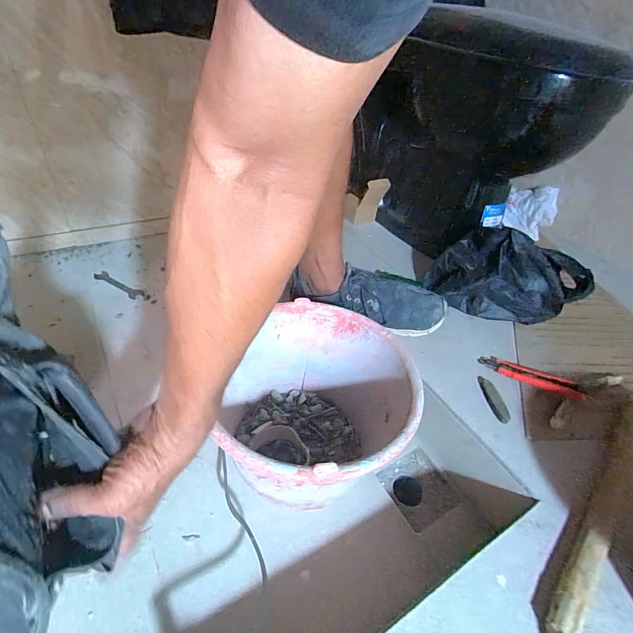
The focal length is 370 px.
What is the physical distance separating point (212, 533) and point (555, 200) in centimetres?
118.2

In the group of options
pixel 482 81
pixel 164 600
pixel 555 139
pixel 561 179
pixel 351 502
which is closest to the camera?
pixel 164 600

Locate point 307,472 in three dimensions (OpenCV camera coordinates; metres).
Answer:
(-0.010, 0.158, 0.378)

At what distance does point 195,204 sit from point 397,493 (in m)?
0.535

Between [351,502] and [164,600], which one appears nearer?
[164,600]

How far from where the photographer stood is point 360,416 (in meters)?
0.595

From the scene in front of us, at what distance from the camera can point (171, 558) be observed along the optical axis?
0.476m

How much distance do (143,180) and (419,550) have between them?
991 mm

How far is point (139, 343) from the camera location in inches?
29.22

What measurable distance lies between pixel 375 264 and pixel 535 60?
52.2 cm

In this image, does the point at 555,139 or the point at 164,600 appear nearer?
the point at 164,600

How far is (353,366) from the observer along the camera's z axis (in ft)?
1.944

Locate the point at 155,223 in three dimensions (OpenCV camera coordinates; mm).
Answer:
(-441, -256, 1020)

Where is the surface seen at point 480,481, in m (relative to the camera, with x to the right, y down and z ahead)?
(0.246, 0.248, 0.558)

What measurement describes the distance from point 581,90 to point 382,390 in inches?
25.01

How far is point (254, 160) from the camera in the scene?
22.2 centimetres

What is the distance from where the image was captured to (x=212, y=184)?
23.9 centimetres

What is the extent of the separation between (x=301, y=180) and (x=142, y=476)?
0.268 meters

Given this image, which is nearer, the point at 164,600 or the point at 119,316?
the point at 164,600

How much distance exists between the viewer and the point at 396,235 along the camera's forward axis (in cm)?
98.2

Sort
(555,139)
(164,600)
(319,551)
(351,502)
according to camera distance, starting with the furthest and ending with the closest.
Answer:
(555,139), (351,502), (319,551), (164,600)

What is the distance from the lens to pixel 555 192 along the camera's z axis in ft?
3.499

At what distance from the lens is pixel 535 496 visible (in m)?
0.483
